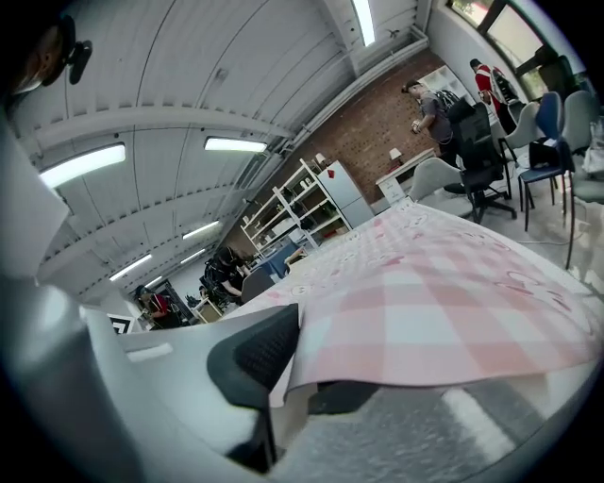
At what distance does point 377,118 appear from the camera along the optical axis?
2.179 meters

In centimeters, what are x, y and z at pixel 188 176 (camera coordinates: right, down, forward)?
(-210.2, -110.3, 209.1)

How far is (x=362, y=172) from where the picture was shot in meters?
2.789

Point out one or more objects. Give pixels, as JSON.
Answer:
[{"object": "cloth", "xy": [444, 312]}]

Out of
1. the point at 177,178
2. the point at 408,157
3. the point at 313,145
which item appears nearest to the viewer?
the point at 177,178

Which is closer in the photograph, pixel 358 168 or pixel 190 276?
pixel 358 168

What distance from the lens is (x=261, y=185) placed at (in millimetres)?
4066

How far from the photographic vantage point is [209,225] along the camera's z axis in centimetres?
379.9

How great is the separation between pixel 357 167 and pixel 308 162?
1070 millimetres

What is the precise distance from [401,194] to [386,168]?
30.22 inches

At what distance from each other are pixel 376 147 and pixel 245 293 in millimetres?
3390

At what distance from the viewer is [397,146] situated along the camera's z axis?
225.8 cm

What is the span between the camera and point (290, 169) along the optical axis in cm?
348.9

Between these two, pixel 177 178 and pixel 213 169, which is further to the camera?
pixel 213 169

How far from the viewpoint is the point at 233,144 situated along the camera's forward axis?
177.7 cm

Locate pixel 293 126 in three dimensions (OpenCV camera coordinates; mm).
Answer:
(-199, -2520, 2787)

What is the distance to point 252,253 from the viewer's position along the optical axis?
5.298 m

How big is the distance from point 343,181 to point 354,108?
1.697 m
